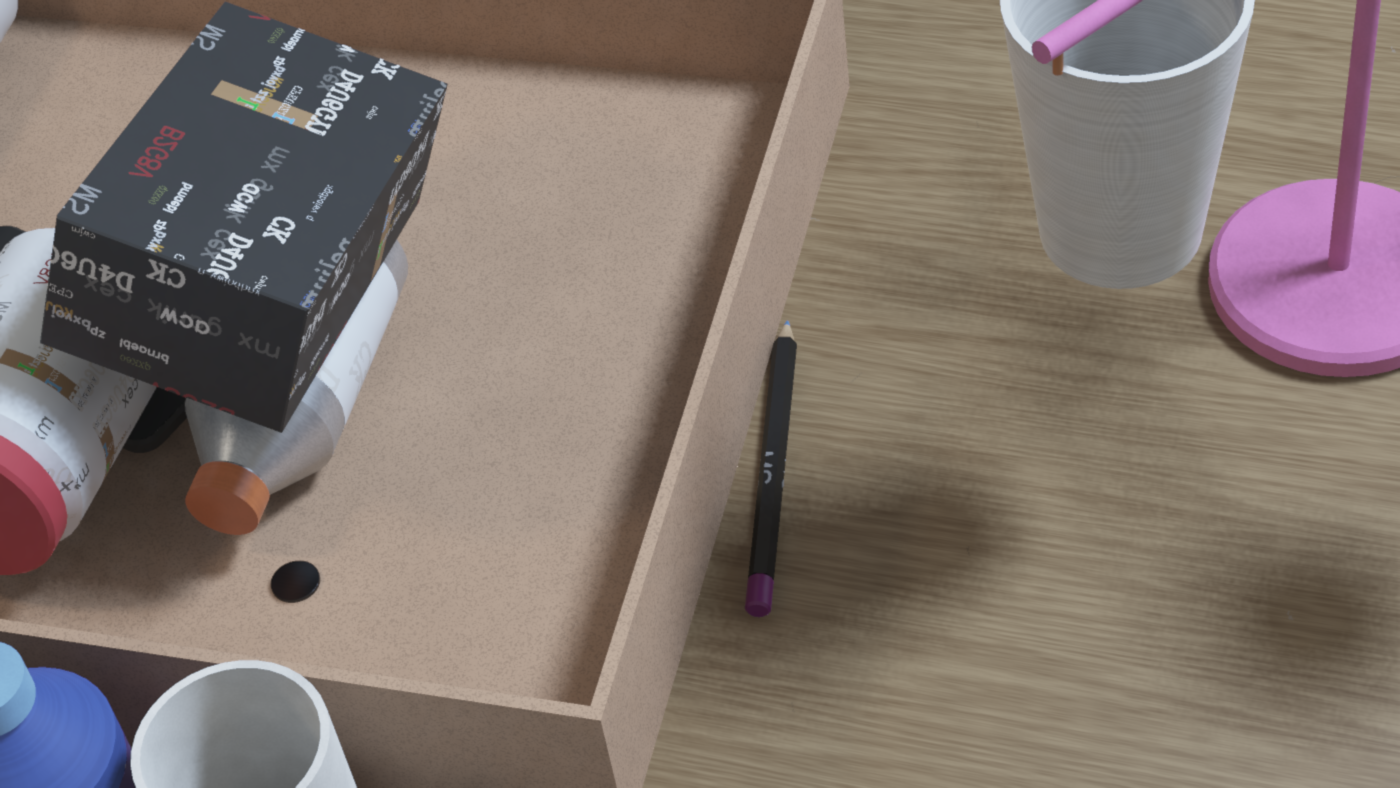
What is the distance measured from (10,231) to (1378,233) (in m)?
0.599

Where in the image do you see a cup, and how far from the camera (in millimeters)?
(1126, 132), 842 millimeters

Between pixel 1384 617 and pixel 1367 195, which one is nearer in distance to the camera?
pixel 1384 617

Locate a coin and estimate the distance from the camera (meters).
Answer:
(295, 581), 1.038 meters

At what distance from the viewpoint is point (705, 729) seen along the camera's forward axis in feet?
3.210

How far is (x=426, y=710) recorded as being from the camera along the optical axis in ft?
3.015

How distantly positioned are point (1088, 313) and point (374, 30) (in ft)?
1.227

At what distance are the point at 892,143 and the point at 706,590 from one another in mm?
255

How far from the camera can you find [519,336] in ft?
3.656

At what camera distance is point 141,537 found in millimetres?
1064

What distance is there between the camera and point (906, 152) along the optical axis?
1.166 metres

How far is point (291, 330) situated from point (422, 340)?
6.87 inches

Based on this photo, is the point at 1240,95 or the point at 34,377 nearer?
the point at 34,377

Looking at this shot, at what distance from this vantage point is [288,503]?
1068 mm

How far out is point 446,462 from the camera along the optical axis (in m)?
1.073

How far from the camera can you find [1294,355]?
3.451ft

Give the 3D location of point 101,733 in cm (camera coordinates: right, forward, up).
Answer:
(-20.2, 88.2, -11.4)

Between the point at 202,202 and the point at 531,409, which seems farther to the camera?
the point at 531,409

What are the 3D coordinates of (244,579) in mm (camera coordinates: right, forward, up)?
(-182, 1044, -74)
